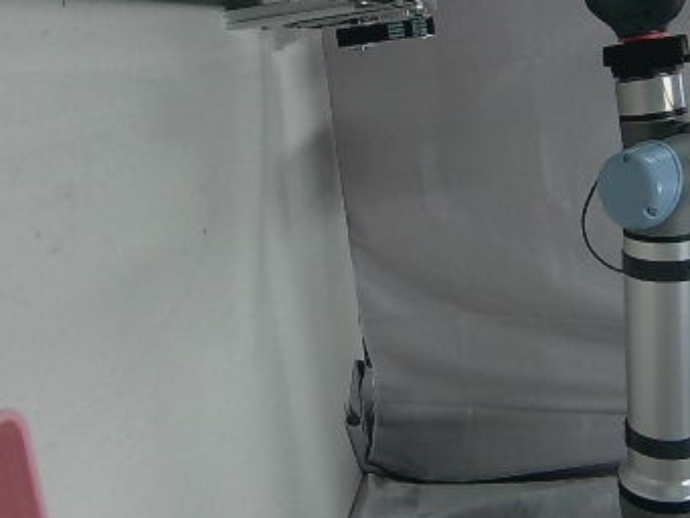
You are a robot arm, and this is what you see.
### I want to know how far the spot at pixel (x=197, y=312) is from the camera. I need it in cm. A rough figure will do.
79 cm

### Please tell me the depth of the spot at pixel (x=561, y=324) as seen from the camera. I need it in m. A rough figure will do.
1.41 m

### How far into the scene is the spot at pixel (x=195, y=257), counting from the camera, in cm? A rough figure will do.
80 cm

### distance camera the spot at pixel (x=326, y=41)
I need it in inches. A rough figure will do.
54 in

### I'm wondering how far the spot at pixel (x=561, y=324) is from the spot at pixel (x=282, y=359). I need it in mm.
546 mm

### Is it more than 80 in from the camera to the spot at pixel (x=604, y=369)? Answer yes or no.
no

